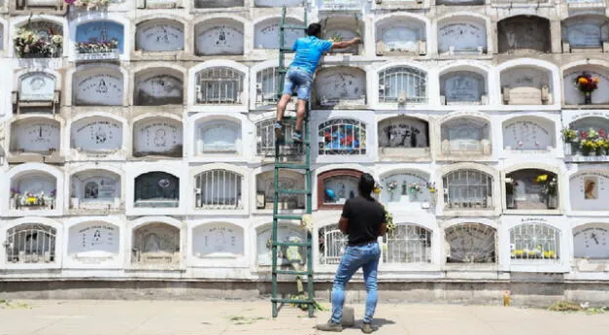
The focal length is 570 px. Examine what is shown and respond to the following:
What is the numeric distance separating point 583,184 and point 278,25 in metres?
6.31

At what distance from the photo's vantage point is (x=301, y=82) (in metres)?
9.67

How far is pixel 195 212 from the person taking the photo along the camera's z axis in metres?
10.3

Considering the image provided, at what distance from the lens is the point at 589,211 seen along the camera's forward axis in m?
10.2

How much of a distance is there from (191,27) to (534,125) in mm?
6602

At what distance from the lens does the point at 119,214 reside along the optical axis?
10404 millimetres

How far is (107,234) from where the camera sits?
10.5 m

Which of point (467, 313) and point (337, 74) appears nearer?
point (467, 313)

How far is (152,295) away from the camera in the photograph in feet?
33.3

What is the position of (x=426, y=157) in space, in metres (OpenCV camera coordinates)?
(2.21, -0.18, 10.37)

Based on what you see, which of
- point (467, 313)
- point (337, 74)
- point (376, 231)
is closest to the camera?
point (376, 231)

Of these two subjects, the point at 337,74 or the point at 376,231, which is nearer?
the point at 376,231

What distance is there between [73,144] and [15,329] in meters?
3.96

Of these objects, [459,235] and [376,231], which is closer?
[376,231]

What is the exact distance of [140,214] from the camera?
10.3 metres

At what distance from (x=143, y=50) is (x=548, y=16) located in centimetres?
757

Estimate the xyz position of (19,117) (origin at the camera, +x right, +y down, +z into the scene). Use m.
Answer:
(-5.24, -0.91, 10.54)

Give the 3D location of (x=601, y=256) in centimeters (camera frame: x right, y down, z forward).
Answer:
(530, 159, 1022)

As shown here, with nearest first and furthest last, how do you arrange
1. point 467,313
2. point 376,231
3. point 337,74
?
point 376,231, point 467,313, point 337,74

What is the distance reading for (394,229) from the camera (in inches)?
404

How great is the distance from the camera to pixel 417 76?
10.6m

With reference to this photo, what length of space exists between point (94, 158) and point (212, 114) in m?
2.31

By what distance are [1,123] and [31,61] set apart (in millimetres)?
1279
